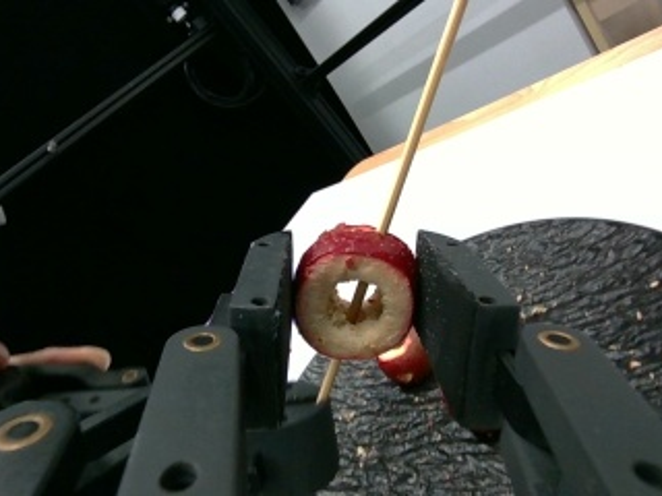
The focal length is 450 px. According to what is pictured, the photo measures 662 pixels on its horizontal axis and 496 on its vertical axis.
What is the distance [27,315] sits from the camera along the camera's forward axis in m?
1.142

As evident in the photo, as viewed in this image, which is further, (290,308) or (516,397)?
(290,308)

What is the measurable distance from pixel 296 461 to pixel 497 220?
0.230 m

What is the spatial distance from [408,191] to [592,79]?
0.171 metres

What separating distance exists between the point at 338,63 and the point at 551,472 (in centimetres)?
158.8

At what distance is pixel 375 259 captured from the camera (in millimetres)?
99

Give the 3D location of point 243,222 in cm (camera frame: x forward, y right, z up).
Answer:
(156.5, -30.8, 9.1)

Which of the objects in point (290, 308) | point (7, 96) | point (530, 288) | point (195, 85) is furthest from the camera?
point (195, 85)

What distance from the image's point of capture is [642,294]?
16.4 cm

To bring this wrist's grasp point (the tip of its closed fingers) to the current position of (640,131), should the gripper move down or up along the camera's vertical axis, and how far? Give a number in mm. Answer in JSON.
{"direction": "up", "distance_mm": 77}

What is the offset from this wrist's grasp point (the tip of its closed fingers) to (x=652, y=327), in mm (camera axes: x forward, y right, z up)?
(40, 103, -18)

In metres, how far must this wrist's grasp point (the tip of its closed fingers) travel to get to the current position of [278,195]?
1.577

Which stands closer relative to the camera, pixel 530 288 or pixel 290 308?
pixel 290 308

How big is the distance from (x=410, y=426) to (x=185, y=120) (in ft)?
4.781

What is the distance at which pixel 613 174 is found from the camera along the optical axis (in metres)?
0.251

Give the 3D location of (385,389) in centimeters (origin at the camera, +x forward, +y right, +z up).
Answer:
(22.8, 2.8, -7.2)

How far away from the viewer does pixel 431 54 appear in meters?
1.670

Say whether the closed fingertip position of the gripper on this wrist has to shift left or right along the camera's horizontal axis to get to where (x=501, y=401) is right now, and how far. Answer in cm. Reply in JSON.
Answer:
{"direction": "right", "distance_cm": 2.3}

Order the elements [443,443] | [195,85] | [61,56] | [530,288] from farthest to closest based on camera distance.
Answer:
[195,85], [61,56], [530,288], [443,443]

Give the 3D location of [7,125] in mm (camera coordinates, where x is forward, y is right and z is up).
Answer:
(1139, -845, 322)

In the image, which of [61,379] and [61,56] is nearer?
[61,379]

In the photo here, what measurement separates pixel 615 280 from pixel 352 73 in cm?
184.8

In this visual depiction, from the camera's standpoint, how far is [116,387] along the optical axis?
0.467 ft

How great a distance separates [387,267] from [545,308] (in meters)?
0.127

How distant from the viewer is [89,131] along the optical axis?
1.236 metres

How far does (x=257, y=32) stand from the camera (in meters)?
1.518

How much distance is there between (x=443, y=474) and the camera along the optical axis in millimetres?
173
